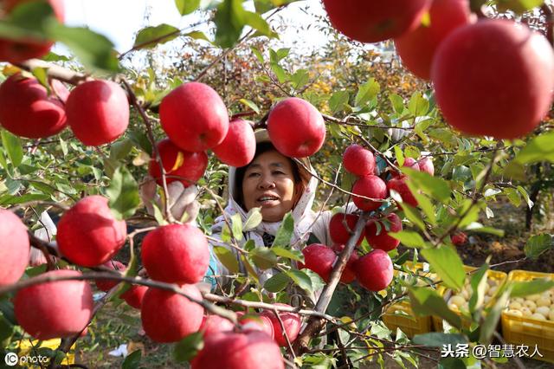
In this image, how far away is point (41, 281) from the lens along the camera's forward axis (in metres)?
0.36

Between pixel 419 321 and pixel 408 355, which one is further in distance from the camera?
pixel 419 321

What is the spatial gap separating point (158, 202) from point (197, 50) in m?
3.76

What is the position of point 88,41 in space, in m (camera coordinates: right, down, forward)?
(-0.13, -0.10, 0.28)

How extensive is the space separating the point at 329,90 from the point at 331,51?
0.49 metres

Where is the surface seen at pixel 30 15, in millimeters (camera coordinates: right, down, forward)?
(-154, -106, 259)

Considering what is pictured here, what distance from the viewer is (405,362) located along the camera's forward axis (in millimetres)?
2426

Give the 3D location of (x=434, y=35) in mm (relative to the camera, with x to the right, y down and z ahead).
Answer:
(149, -141, 392)

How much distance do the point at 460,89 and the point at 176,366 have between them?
287 centimetres

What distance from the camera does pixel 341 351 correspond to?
1.06m

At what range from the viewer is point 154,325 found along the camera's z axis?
512mm

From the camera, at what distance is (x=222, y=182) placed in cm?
264

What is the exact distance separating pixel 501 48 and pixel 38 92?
1.70 ft

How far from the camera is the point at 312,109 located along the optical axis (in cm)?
71

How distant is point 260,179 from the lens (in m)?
1.63

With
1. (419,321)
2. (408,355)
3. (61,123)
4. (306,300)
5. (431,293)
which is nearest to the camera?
(431,293)

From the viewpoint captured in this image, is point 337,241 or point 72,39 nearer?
point 72,39

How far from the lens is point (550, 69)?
338mm

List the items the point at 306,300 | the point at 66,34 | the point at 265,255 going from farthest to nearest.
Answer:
the point at 306,300 → the point at 265,255 → the point at 66,34

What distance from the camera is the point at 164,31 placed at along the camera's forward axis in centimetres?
54

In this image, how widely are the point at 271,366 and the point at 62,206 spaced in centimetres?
32

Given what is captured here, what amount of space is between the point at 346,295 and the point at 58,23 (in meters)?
3.04

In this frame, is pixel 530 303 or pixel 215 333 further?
pixel 530 303
